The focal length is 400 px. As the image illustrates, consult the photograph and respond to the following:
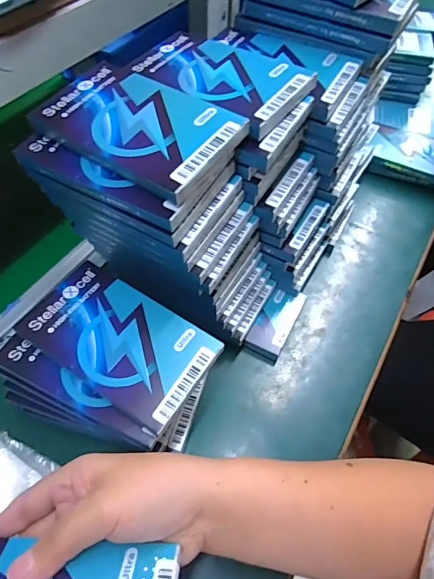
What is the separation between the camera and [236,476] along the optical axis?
0.239 meters

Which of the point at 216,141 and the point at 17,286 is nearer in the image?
the point at 216,141

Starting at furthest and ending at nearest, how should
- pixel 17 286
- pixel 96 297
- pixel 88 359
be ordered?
pixel 17 286 > pixel 96 297 > pixel 88 359

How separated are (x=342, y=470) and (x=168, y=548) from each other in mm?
123

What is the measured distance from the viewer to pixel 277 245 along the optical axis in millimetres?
352

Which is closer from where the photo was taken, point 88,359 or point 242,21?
point 88,359

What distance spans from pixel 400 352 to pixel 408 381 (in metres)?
0.044

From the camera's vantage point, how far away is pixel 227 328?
1.149ft

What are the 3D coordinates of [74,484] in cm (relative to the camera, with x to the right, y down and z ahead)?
(-8.5, 11.6, 23.5)

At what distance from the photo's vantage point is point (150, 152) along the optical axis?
0.246 meters

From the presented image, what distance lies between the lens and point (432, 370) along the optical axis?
56.6cm

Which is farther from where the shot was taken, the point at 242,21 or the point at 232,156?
the point at 242,21

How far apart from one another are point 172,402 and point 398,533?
16.3 centimetres

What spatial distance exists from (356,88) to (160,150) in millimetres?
199

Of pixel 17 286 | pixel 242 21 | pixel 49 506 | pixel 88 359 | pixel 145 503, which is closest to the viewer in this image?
pixel 145 503

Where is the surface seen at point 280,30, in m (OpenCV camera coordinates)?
(0.057, -0.231, 0.352)

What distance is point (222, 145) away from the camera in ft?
0.807

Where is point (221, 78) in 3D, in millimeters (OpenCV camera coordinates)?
(3, -156, 293)

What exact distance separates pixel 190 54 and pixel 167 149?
0.122 m

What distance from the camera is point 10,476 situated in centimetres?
30.0

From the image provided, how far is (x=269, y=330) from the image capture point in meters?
0.383

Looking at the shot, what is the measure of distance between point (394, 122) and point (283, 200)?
0.386 meters

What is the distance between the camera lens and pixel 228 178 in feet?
0.926
